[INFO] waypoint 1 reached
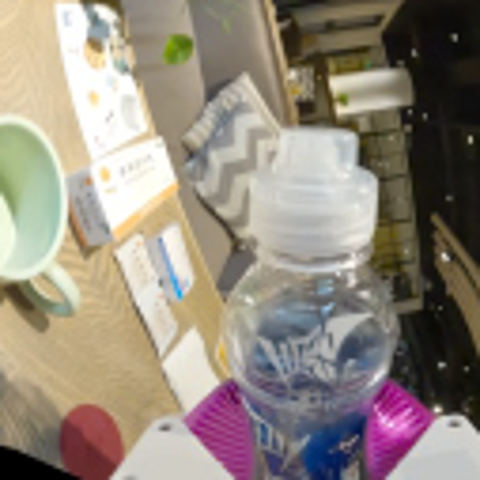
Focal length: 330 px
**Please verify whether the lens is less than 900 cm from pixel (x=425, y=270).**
Yes

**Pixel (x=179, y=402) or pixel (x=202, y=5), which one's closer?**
Of pixel (x=179, y=402) and pixel (x=202, y=5), the one nearer the lens is pixel (x=179, y=402).

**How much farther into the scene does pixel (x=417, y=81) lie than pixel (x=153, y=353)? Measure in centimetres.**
Subtracting the depth of pixel (x=153, y=353) from that of pixel (x=417, y=81) gives 360.5 cm.

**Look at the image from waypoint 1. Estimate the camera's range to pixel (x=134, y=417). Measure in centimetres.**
From where the picture was taken, pixel (x=134, y=417) is about 32.4 cm away.

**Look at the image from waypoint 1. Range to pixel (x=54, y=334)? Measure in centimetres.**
From the lens, pixel (x=54, y=334) is about 25.7 cm away.

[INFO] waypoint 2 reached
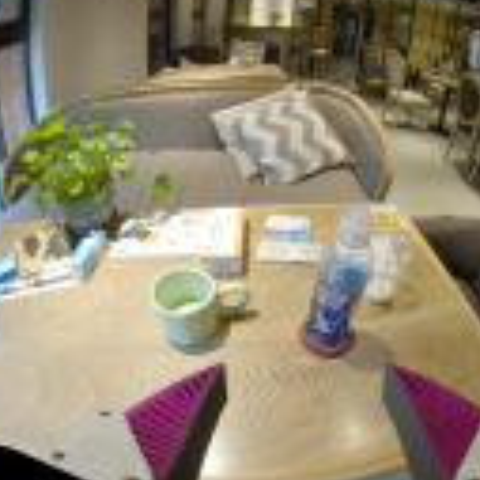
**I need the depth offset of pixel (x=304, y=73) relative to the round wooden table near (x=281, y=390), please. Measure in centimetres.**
Relative to the camera, pixel (x=304, y=73) is deeper than the round wooden table near (x=281, y=390) by 443.7 cm.

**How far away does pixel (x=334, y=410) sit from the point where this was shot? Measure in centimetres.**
In camera coordinates, pixel (x=334, y=410) has a depth of 39.7 cm.

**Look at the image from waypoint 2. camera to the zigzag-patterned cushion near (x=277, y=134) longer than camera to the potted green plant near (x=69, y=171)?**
Yes

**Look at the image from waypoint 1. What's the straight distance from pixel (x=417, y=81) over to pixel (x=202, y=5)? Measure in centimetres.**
From pixel (x=417, y=81) to pixel (x=202, y=5) it is 424.5 cm.

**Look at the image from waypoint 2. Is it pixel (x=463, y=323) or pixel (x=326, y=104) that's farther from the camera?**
Between pixel (x=326, y=104) and pixel (x=463, y=323), the one that lies farther from the camera is pixel (x=326, y=104).

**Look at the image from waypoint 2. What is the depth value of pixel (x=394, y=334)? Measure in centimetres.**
Judging by eye, pixel (x=394, y=334) is 49.0 cm from the camera.

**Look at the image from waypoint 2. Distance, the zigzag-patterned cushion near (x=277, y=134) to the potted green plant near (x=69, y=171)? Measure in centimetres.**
Between the zigzag-patterned cushion near (x=277, y=134) and the potted green plant near (x=69, y=171), the distance is 96.9 cm.

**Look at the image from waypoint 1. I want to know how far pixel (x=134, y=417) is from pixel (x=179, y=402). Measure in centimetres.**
From pixel (x=134, y=417) to pixel (x=179, y=402) it is 10.5 cm.

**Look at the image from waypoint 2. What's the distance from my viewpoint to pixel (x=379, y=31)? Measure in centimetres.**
The range from the camera to pixel (x=379, y=31) is 494.9 cm.

